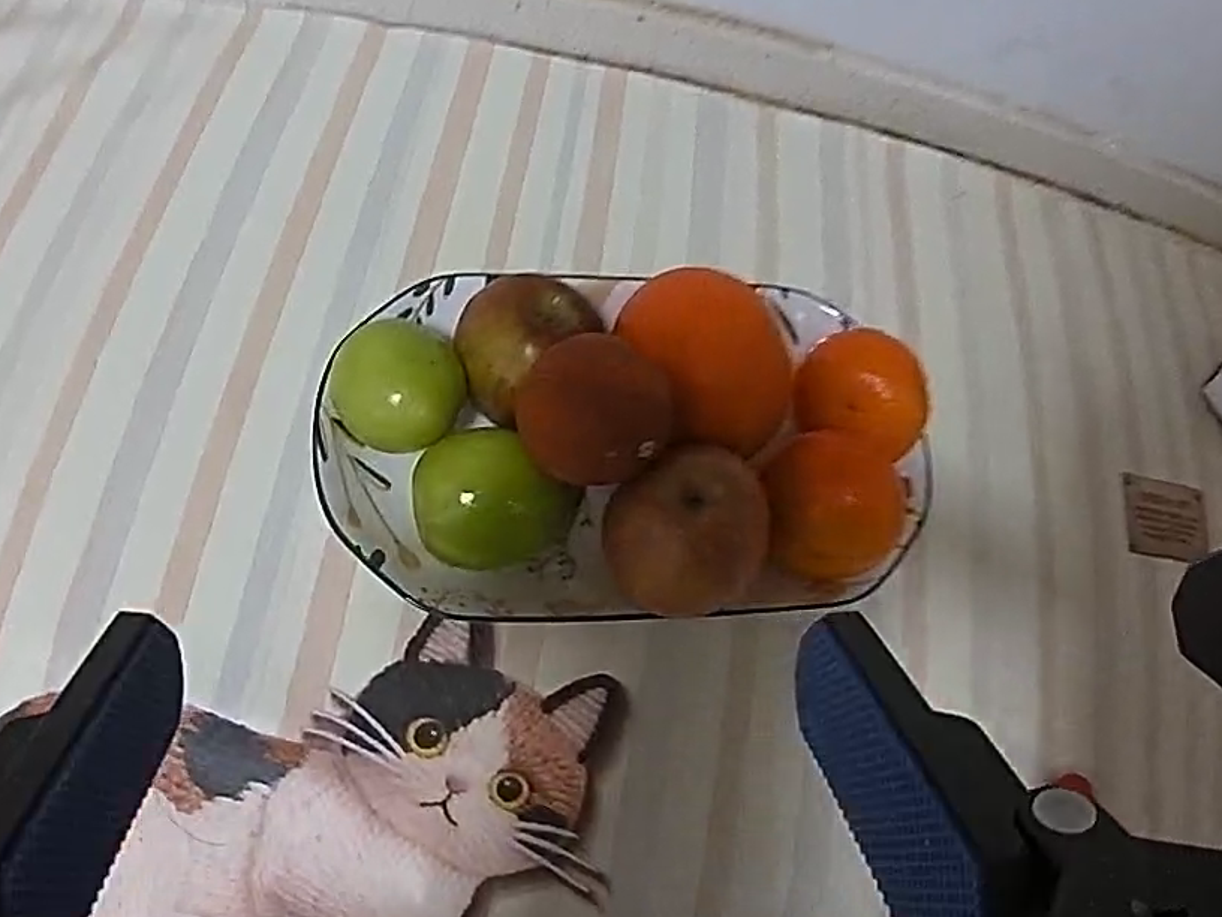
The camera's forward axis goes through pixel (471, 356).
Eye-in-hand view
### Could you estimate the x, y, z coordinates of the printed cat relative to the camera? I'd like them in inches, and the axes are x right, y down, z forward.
(-1.9, 7.2, 12.8)

